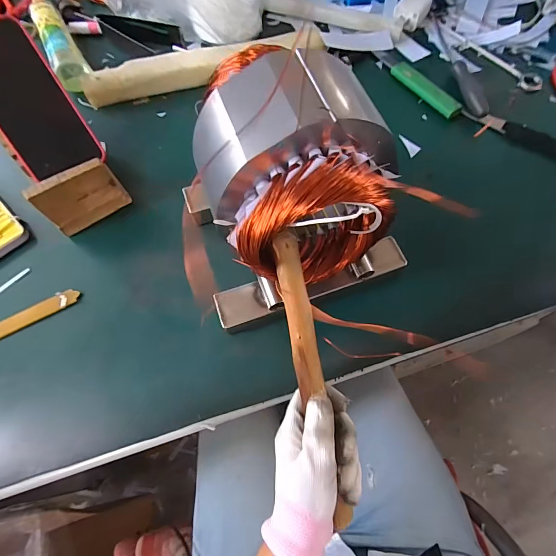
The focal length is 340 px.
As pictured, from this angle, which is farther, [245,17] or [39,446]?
[245,17]

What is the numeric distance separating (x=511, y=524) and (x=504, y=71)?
108.4cm

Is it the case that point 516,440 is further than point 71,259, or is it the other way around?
point 516,440

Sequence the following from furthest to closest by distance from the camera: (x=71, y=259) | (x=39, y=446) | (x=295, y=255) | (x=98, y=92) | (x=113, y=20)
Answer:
(x=113, y=20) → (x=98, y=92) → (x=71, y=259) → (x=39, y=446) → (x=295, y=255)

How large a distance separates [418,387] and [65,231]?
3.091 feet

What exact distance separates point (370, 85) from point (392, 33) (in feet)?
0.336

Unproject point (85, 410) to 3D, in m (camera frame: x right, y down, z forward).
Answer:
(-0.183, 0.128, 0.330)

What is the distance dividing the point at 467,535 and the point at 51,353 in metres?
0.521

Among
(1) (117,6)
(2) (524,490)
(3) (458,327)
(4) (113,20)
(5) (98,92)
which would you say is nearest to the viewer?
(3) (458,327)

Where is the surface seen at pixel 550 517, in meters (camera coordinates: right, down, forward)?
(0.747, 0.655, 0.852)

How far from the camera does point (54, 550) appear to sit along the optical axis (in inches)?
20.77

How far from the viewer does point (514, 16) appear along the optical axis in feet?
1.749

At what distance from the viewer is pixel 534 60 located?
0.494m

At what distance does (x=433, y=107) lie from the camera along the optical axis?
45.9cm

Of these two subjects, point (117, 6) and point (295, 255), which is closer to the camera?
point (295, 255)

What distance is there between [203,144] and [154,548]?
0.525m

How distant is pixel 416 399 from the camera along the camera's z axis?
96.5 centimetres

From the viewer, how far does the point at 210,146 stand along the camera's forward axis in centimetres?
28.0

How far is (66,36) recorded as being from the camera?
51.4 centimetres

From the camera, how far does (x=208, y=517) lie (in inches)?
17.08

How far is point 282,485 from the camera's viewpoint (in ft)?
0.845

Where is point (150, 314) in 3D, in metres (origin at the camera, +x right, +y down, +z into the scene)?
(-0.134, 0.041, 0.370)

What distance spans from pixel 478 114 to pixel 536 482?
3.268ft
